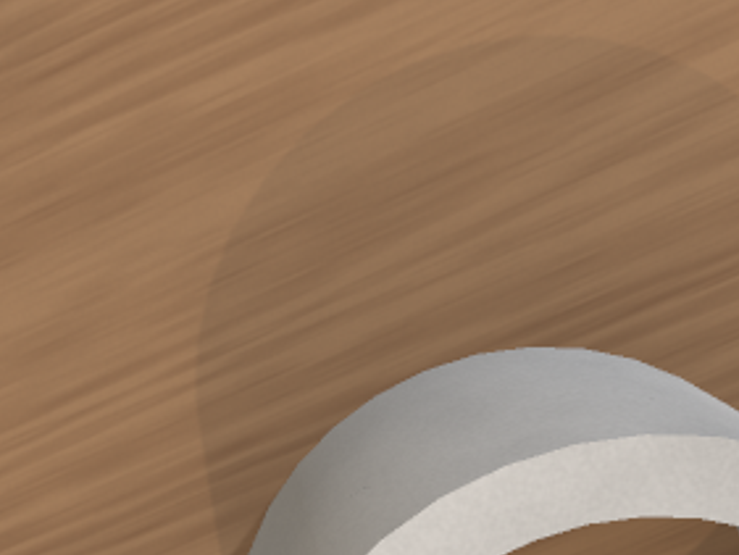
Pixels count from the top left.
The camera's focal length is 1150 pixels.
How far does the camera sit from point [706, 419]? (Unit: cm) 15 cm
What's the length of the vector from point [735, 106] to point [348, 248]? (Unit: cm) 6 cm
Guess how far point [345, 401] is from the lens. (Unit: cm) 18 cm
What is the depth value of point [190, 553]? (Unit: cm) 18 cm
what is distance of point [348, 248] to the camera
(Unit: cm) 18 cm
Say whether point [735, 106] is located less than 40 cm from the camera that shot this. yes
